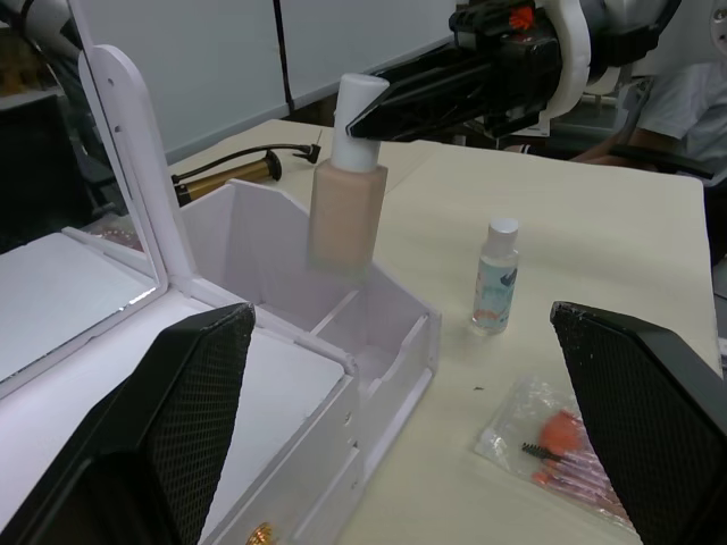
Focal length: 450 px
Tell me which of the white cap at (354, 150) and pixel (539, 475) sits nearer to the lens.
The white cap at (354, 150)
Out of pixel (207, 446) and pixel (368, 392), which is closer in?
Pixel (207, 446)
Which lies at the greater depth: pixel (170, 513) or pixel (500, 69)?
Pixel (500, 69)
distance from pixel (510, 414) to the white cap at (354, 150)?
0.224 m
Pixel (510, 414) is how far from the camera?
0.326 m
what's the real distance pixel (170, 513) to pixel (539, 475)
0.284 m
